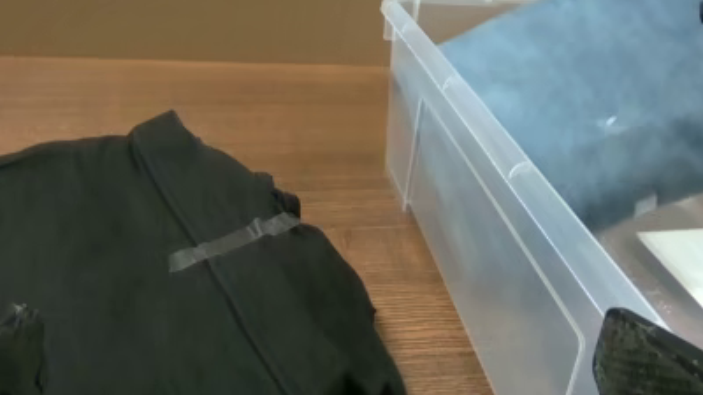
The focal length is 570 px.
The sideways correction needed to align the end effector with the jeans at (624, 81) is 16 cm to the right.
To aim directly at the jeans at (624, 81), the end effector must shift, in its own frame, down.
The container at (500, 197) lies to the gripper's right.
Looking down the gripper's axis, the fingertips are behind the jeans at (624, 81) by 22 cm.
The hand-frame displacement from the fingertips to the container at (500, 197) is 7 cm to the right, 5 cm down and 13 cm forward.
